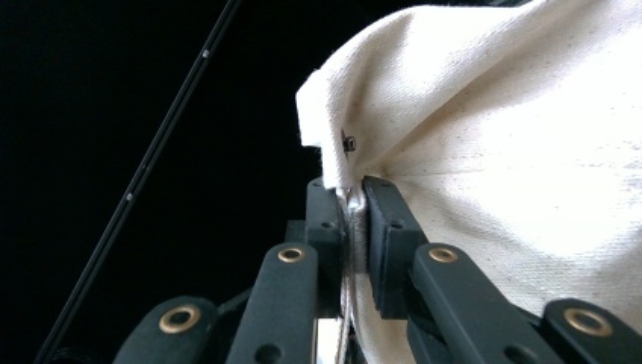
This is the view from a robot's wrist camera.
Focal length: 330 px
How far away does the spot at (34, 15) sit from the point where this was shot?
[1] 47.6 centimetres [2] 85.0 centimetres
[2] 85.0 centimetres
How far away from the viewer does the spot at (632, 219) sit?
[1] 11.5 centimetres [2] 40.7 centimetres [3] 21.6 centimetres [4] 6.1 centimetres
[1] 11.5 centimetres
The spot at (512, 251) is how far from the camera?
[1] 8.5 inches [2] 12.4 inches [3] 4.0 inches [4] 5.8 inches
[4] 5.8 inches
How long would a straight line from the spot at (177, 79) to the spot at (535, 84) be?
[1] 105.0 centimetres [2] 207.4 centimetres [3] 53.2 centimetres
[1] 105.0 centimetres
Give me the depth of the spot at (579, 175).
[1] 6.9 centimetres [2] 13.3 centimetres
[2] 13.3 centimetres
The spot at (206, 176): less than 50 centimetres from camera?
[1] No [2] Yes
[1] No
